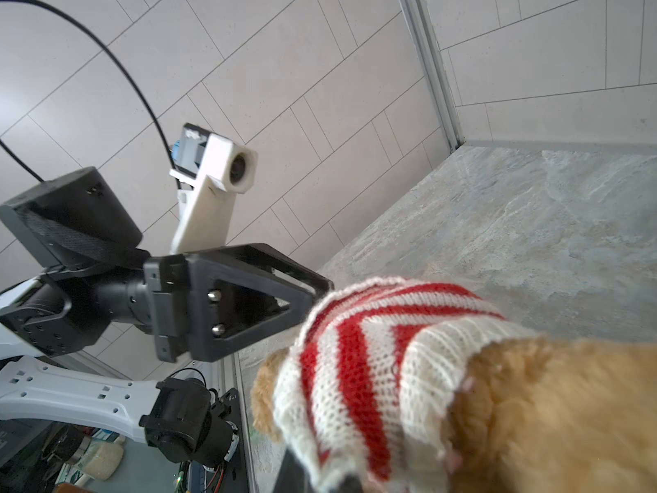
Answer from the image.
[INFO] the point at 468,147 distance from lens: 689 millimetres
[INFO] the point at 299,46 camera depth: 591 millimetres
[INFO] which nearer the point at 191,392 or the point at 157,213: the point at 191,392
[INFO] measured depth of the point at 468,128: 715 millimetres
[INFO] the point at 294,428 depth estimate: 69 millimetres
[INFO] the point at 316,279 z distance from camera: 199 millimetres
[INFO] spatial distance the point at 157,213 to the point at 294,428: 638 millimetres
